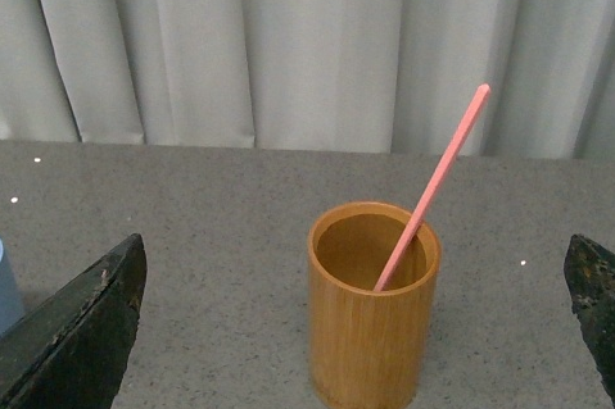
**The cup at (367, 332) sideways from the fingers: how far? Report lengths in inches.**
1.2 inches to the right.

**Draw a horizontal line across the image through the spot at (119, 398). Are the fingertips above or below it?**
Above.

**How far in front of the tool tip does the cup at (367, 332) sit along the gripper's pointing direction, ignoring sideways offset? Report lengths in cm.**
12.4 centimetres.

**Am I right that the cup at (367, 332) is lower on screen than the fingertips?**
Yes.

